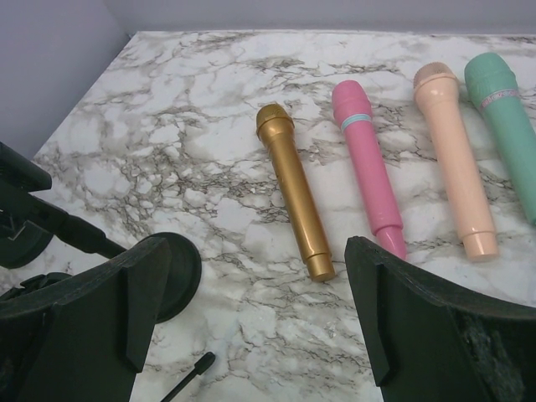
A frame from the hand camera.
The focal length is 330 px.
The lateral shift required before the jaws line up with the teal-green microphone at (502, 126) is 24.4 cm to the right.
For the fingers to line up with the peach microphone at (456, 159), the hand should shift 19.3 cm to the right.
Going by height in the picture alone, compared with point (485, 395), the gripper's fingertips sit higher.
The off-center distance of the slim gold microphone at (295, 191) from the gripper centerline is 3.5 cm to the right.
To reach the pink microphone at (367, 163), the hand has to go right.
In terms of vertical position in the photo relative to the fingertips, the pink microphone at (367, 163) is further up.
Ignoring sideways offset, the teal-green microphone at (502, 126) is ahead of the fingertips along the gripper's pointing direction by 19.0 cm.
